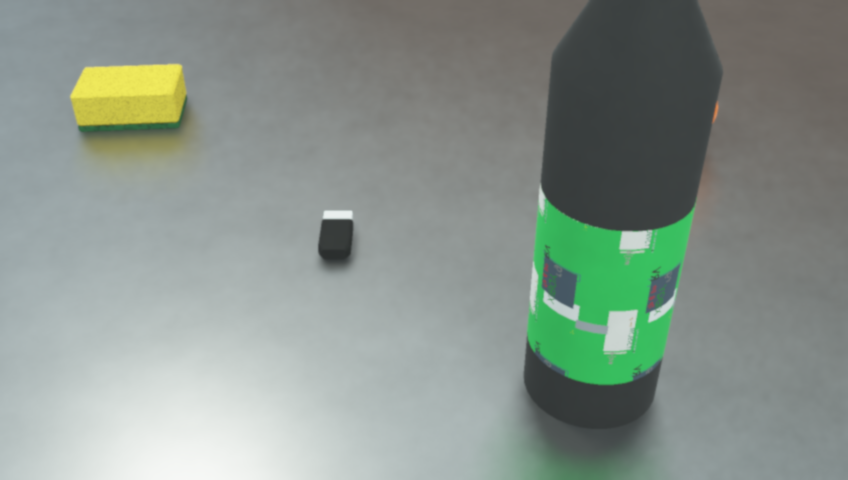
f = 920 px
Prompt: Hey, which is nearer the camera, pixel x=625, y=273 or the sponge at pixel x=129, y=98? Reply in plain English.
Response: Pixel x=625, y=273 is nearer.

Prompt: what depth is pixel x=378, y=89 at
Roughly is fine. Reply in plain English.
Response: Its depth is about 38 in.

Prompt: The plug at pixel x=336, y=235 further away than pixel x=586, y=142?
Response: yes

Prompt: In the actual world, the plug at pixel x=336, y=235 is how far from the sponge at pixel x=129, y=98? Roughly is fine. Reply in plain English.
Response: Around 11 in.

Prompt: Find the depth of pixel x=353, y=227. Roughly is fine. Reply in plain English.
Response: Maybe 30 in.

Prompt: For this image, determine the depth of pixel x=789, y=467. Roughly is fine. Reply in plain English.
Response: I'd say 22 in.

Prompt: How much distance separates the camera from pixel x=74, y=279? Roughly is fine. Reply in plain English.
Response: Looks like 28 in.

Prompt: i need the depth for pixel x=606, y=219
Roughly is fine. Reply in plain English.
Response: That's 19 in.

